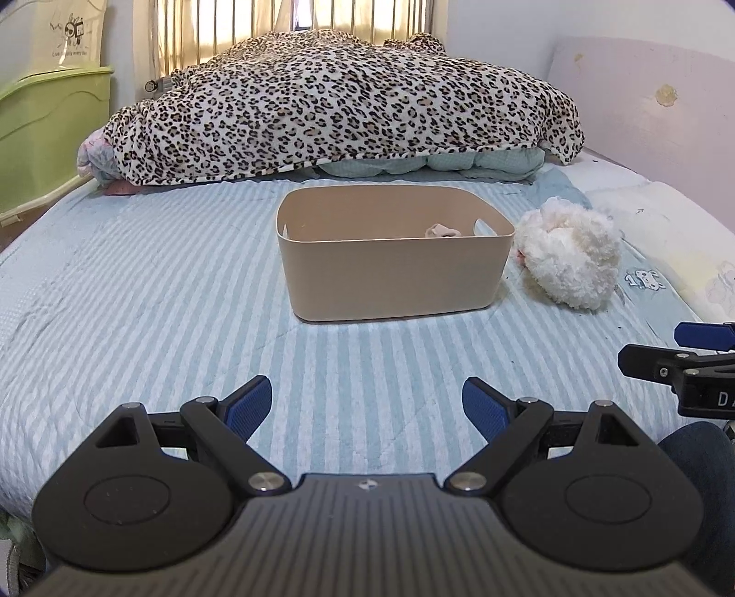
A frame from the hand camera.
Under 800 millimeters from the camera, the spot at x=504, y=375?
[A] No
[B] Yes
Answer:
B
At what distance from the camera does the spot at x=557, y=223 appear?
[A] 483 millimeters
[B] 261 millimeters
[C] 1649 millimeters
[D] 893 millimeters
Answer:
A
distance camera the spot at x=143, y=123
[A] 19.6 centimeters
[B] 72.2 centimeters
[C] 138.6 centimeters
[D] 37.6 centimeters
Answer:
B
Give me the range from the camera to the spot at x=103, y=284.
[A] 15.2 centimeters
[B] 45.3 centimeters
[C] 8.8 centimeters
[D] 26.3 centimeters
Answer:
B
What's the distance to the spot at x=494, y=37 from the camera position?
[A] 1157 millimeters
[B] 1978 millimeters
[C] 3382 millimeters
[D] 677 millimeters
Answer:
A
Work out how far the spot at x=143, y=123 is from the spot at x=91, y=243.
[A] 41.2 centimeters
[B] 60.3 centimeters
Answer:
A
